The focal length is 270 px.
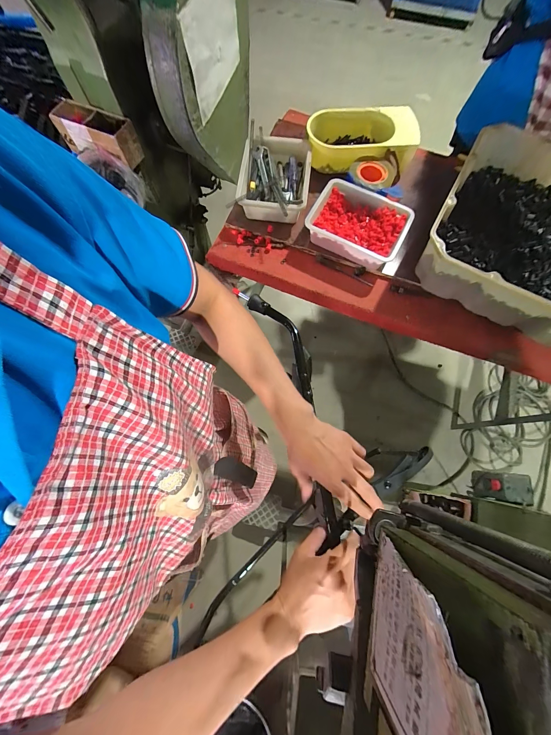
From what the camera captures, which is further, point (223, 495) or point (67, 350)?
point (223, 495)

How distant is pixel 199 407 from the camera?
0.28 meters

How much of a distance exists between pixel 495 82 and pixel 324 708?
225.8 cm

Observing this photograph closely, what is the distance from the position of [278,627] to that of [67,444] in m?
0.33

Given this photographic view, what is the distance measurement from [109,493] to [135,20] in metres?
1.08

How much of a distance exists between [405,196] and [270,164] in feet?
1.28

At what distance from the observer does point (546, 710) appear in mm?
72

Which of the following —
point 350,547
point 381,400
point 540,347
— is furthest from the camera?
point 381,400

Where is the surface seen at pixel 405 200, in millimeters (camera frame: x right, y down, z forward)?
(344, -443, 729)

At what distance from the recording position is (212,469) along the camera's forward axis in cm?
31.5

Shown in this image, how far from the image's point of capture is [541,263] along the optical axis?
2.215ft

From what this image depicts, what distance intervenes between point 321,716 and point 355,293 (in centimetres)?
166.6

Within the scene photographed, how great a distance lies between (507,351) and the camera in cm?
65.5

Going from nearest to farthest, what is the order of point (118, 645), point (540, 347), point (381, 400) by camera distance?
point (118, 645), point (540, 347), point (381, 400)

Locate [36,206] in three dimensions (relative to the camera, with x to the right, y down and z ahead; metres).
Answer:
(-0.137, -0.092, 0.158)

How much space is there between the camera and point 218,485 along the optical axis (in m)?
0.39

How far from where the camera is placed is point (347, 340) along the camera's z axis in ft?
4.89

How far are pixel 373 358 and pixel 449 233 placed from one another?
932 mm

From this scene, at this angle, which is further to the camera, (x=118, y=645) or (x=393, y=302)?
(x=393, y=302)

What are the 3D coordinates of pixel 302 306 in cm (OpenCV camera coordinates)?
(14.7, -33.1, 149.0)

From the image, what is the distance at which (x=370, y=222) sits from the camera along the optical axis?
2.337 feet

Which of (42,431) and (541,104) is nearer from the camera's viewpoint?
(42,431)

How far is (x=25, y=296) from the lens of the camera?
14.9cm
